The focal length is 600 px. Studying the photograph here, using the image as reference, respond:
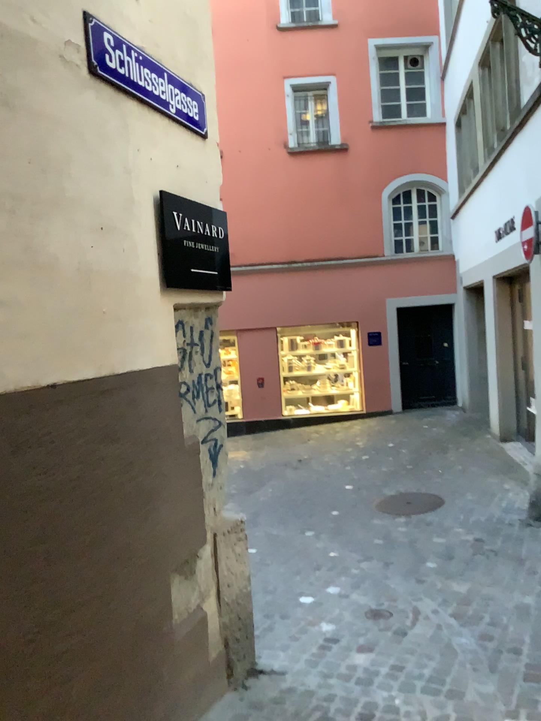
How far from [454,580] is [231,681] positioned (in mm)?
1938

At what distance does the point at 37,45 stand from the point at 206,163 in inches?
44.0

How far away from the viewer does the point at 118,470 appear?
215cm

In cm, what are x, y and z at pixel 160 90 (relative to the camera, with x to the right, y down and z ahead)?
(-46, -110, 252)

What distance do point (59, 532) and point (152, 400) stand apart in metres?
0.69

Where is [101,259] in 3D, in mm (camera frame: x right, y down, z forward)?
(-595, -332, 2129)

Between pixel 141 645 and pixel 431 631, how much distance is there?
1.98 m

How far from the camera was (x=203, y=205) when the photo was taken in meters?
2.81

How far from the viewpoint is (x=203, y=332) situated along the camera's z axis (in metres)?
2.87

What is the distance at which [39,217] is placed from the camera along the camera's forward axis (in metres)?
1.83

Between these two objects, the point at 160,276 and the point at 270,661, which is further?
the point at 270,661

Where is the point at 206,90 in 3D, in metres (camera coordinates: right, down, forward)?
(-0.31, -1.30, 2.96)

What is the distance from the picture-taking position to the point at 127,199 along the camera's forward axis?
230 cm

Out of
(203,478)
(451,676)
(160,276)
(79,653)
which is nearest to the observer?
(79,653)

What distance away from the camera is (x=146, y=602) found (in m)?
2.28

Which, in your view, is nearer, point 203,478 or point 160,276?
point 160,276

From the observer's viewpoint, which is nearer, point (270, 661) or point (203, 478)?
point (203, 478)

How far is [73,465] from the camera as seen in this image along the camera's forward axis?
1.92m

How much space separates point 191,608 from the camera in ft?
8.65

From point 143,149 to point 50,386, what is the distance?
1.09 m

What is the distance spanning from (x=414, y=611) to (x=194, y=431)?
2.07 metres

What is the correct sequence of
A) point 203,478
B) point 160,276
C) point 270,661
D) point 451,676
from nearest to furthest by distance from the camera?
point 160,276 → point 203,478 → point 451,676 → point 270,661

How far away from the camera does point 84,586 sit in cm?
195
